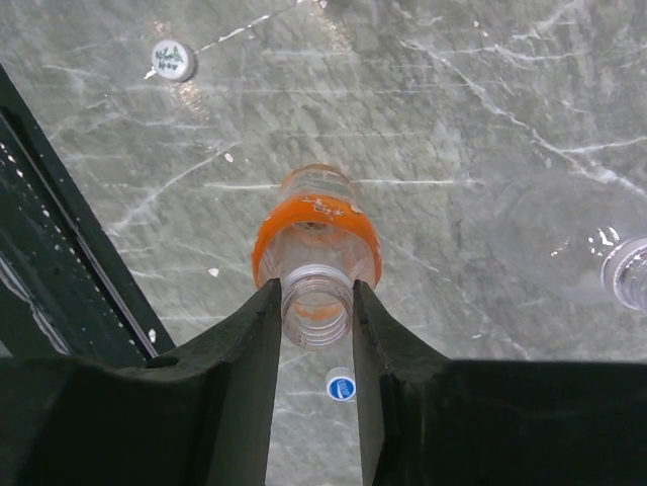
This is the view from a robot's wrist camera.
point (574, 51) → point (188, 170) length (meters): 0.334
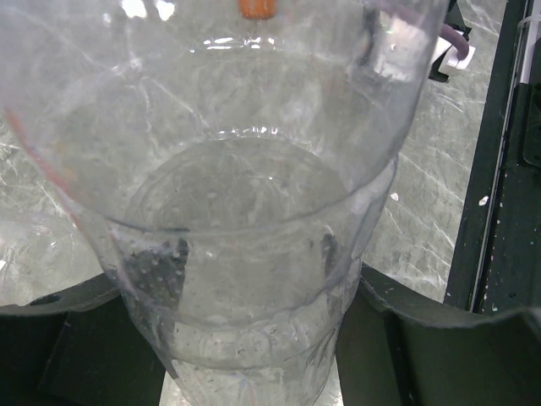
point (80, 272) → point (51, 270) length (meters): 0.031
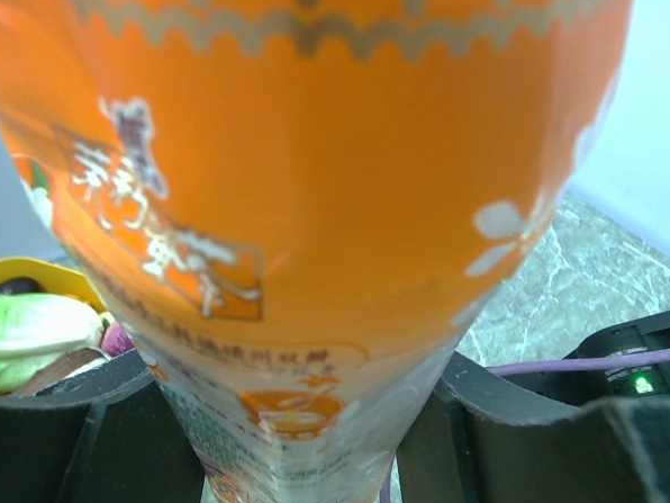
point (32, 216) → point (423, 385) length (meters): 0.708
